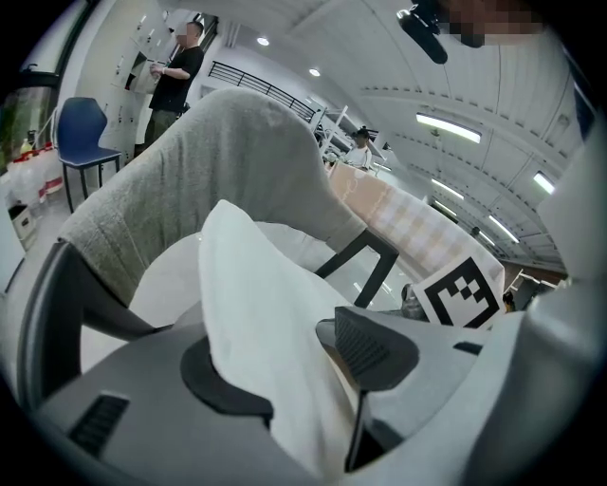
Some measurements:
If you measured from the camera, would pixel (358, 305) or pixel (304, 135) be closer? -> Pixel (304, 135)
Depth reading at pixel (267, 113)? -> 22.0 cm
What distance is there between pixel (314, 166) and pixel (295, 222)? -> 15.0 cm
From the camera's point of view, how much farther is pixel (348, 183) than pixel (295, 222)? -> 22.3 cm
